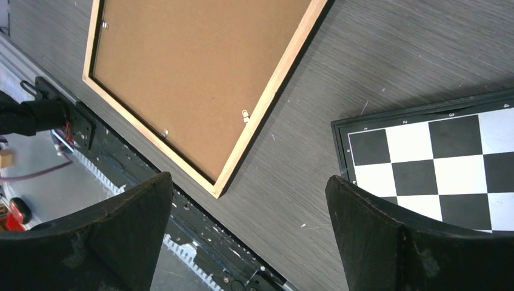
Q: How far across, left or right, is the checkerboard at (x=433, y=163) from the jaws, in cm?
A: right 17.0 centimeters
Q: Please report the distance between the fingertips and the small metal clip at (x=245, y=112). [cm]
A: around 19.7 centimeters
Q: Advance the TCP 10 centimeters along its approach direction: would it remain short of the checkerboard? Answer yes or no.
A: no
